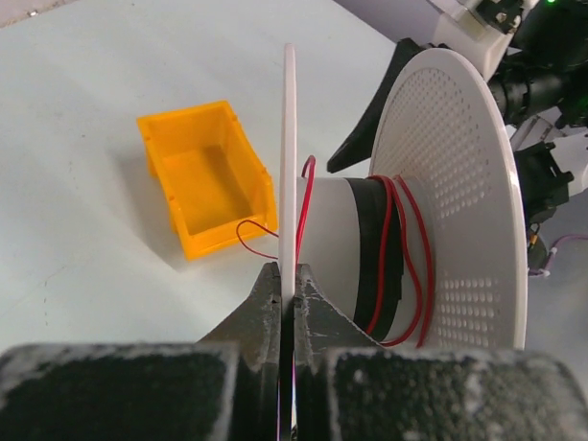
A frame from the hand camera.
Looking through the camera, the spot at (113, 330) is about 18 in away.
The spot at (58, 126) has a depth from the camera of 22 in.
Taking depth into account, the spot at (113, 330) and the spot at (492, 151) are 17 in apart.
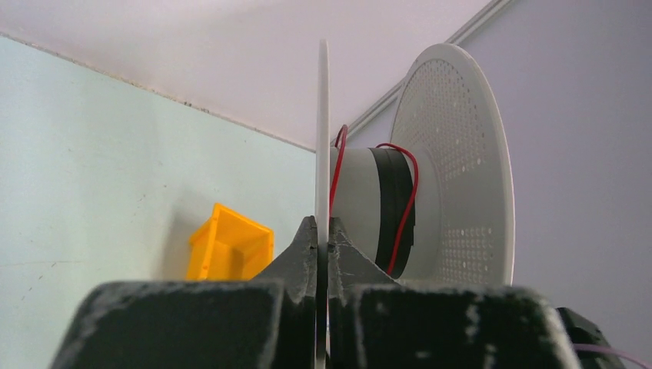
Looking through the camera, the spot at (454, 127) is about 6 in away.
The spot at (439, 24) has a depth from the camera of 35 in.
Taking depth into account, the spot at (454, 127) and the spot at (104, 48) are 28 in apart.
